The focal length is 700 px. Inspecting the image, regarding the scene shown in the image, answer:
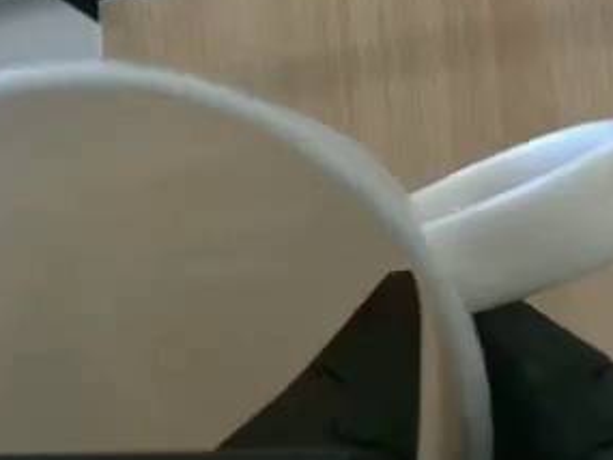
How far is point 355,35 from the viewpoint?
0.711ft

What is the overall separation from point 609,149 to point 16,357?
0.10 metres

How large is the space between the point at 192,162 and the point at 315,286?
2.9cm

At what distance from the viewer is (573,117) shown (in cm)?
19.4

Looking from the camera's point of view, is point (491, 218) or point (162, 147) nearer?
point (491, 218)

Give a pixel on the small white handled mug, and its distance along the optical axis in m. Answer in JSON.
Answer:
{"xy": [69, 314], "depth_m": 0.128}

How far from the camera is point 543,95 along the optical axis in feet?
0.65

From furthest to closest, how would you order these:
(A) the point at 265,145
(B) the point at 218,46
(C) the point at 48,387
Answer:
(B) the point at 218,46 → (C) the point at 48,387 → (A) the point at 265,145

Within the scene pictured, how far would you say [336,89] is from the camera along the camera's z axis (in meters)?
0.22

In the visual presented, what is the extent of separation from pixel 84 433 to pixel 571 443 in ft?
0.32

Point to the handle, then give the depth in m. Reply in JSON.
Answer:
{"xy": [553, 207], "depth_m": 0.087}

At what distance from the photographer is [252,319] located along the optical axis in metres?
0.13

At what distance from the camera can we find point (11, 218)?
120 millimetres

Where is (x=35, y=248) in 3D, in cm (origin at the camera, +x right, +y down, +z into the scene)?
(-4.5, 0.3, 12.3)

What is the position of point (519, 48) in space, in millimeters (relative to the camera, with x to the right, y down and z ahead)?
(63, -54, 200)

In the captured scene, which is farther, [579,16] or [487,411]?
[579,16]

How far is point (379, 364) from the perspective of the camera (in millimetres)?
74

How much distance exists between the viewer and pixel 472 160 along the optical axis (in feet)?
0.66
